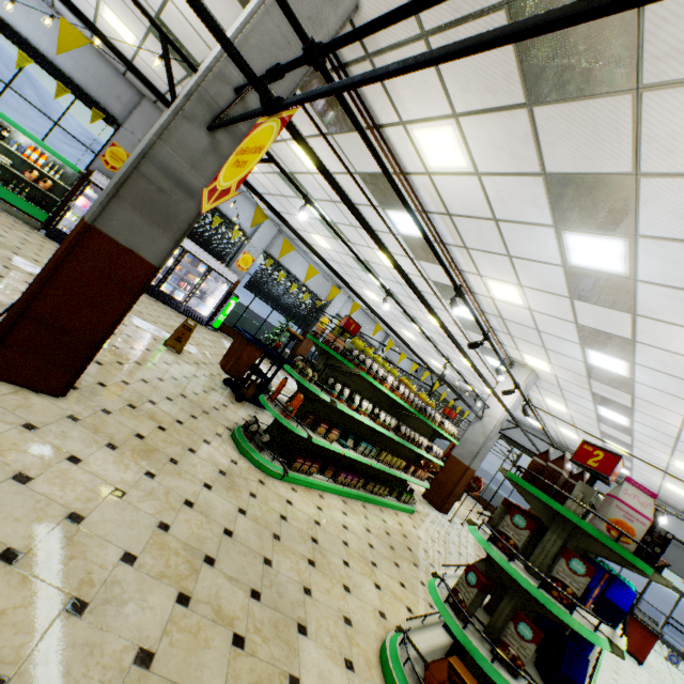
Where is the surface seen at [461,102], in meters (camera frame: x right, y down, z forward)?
(1.34, -2.69, 3.84)

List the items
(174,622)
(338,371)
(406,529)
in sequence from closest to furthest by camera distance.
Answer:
(174,622) < (338,371) < (406,529)

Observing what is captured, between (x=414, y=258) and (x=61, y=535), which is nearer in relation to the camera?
(x=61, y=535)

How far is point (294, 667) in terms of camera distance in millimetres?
2287

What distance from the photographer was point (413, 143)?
491 centimetres

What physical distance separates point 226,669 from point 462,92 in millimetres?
5323

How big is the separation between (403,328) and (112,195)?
14.5m

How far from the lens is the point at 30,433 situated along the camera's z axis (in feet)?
8.71

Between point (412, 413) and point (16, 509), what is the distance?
5.49 m

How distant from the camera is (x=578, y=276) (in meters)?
5.19

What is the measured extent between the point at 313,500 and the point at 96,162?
37.6ft

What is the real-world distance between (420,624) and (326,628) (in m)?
1.25

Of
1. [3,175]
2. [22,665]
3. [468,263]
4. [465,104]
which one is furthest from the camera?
[3,175]

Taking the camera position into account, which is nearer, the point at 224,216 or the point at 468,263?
the point at 468,263

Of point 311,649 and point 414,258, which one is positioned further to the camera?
point 414,258

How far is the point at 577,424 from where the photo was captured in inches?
488

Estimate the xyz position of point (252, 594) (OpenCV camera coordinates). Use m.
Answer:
(-0.68, 1.94, 2.62)

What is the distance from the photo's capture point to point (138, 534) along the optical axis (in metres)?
2.45

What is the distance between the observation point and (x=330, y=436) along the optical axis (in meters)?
5.27

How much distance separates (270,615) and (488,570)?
1959mm

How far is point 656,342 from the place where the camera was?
542 centimetres

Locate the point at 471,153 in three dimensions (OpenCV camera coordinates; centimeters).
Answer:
(167, -242, 439)

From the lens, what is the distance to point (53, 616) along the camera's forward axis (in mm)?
1687
